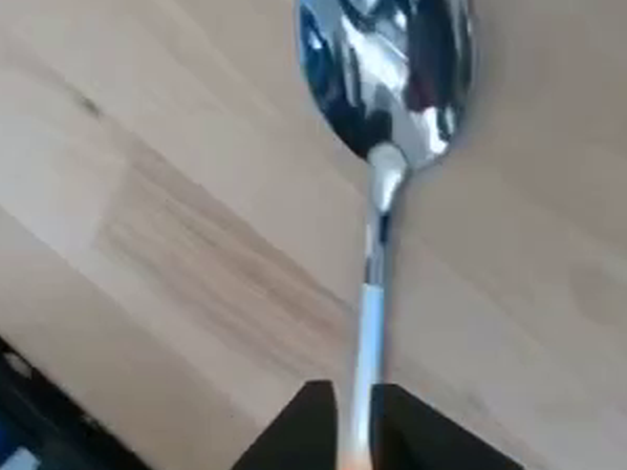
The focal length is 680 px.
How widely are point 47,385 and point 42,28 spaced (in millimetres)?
111

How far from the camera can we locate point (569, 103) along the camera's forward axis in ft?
0.398

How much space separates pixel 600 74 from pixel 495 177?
2.5cm

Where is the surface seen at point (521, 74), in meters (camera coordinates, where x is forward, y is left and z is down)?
(0.123, -0.037, -0.028)

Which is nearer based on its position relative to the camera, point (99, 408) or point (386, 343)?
point (386, 343)

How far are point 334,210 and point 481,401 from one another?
5.3 centimetres

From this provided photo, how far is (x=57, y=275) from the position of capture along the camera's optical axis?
194mm

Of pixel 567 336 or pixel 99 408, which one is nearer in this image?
pixel 567 336

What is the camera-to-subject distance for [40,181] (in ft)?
0.609

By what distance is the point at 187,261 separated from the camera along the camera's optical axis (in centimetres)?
17.1

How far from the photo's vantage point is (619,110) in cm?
11.8

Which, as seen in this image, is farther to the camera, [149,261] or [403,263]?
[149,261]

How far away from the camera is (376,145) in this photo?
0.134 metres

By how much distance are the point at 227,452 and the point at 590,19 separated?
0.452ft

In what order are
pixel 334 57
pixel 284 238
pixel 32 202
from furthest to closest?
pixel 32 202
pixel 284 238
pixel 334 57

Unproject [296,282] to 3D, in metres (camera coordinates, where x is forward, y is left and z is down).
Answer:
(0.158, 0.004, 0.011)

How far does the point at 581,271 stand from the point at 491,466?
0.069 metres

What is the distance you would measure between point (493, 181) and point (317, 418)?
0.067 meters

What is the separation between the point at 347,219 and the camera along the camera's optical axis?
5.79 inches

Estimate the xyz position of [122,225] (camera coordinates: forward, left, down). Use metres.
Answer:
(0.177, 0.050, -0.002)

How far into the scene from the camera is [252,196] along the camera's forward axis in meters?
0.156

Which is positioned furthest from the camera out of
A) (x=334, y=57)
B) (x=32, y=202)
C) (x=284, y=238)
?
(x=32, y=202)

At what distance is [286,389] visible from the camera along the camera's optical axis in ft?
0.554
